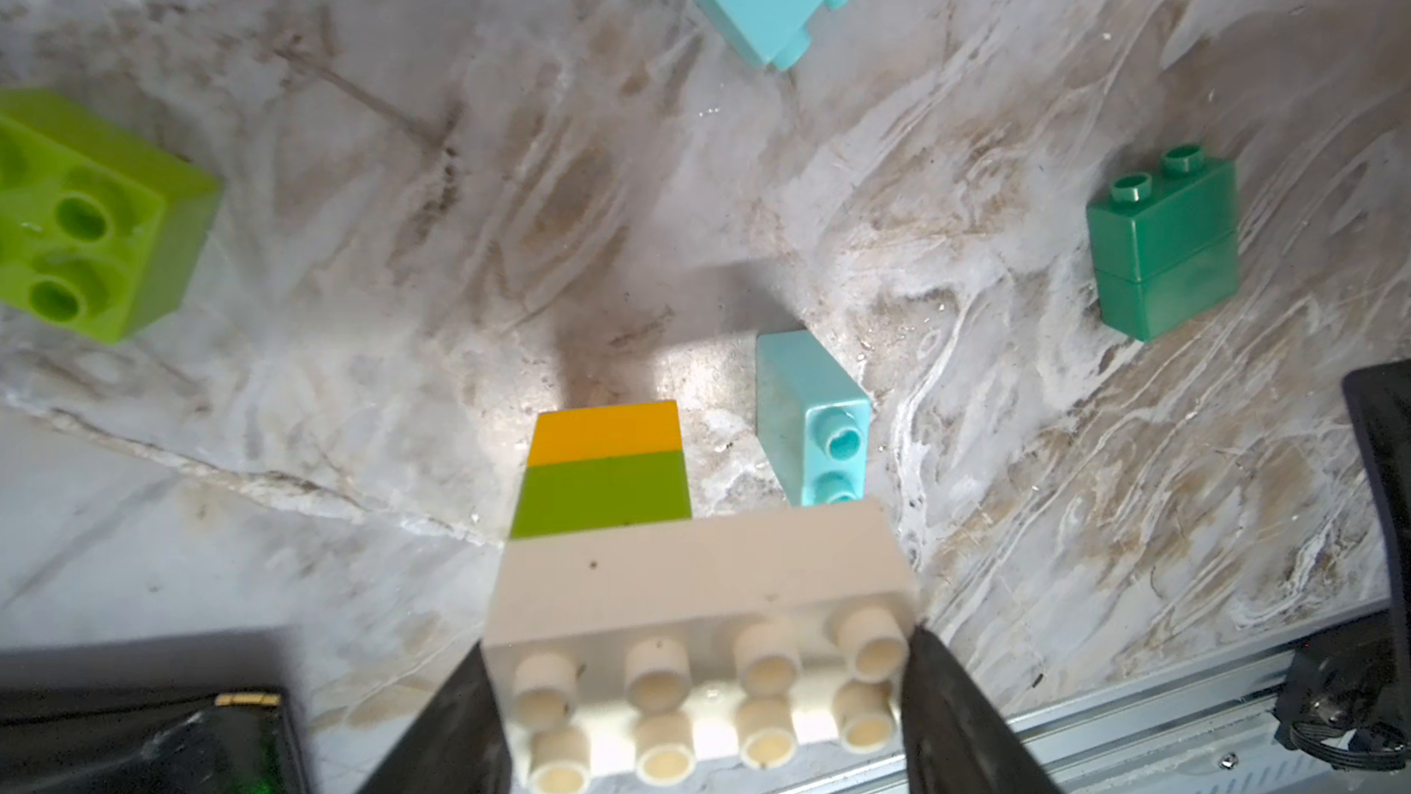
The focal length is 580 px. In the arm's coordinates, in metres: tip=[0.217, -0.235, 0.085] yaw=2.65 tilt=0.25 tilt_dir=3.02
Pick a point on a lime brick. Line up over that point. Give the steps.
Lime brick: pixel (603, 496)
Spot straight below the gripper: (708, 662)
Error right in the picture ≈ -0.015 m
Error up in the picture ≈ 0.019 m
Picture right, in the arm's axes = (cos(yaw), sin(yaw)) = (cos(2.65), sin(2.65)) = (-0.882, 0.472)
Picture up, in the arm's axes = (-sin(yaw), cos(yaw)) = (-0.472, -0.882)
Move = error right · picture right + error up · picture up = -0.015 · (-0.882, 0.472) + 0.019 · (-0.472, -0.882) = (0.004, -0.024) m
Goal = tip + move = (0.217, -0.235) + (0.004, -0.024) = (0.221, -0.259) m
Distance to move = √(0.004² + (-0.024)²) = 0.024 m
Lined up before moving (within 0.02 m)? 0.024 ≥ 0.02, so no
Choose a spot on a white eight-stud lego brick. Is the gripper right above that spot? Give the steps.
White eight-stud lego brick: pixel (689, 604)
Spot straight below the gripper: (708, 662)
Error right in the picture ≈ -0.004 m
Error up in the picture ≈ 0.018 m
Picture right, in the arm's axes = (cos(yaw), sin(yaw)) = (cos(2.65), sin(2.65)) = (-0.882, 0.472)
Picture up, in the arm's axes = (-sin(yaw), cos(yaw)) = (-0.472, -0.882)
Move = error right · picture right + error up · picture up = -0.004 · (-0.882, 0.472) + 0.018 · (-0.472, -0.882) = (-0.005, -0.018) m
Goal = tip + move = (0.217, -0.235) + (-0.005, -0.018) = (0.212, -0.253) m
Distance to move = √((-0.005)² + (-0.018)²) = 0.019 m
Lined up (within 0.02 m)? 0.019 < 0.02, so yes
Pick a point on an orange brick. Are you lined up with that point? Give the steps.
Orange brick: pixel (607, 432)
Spot straight below the gripper: (708, 662)
Error right in the picture ≈ -0.012 m
Error up in the picture ≈ 0.021 m
Picture right, in the arm's axes = (cos(yaw), sin(yaw)) = (cos(2.65), sin(2.65)) = (-0.882, 0.472)
Picture up, in the arm's axes = (-sin(yaw), cos(yaw)) = (-0.472, -0.882)
Move = error right · picture right + error up · picture up = -0.012 · (-0.882, 0.472) + 0.021 · (-0.472, -0.882) = (0.001, -0.024) m
Goal = tip + move = (0.217, -0.235) + (0.001, -0.024) = (0.218, -0.259) m
Distance to move = √(0.001² + (-0.024)²) = 0.024 m
Lined up (within 0.02 m)? 0.024 ≥ 0.02, so no
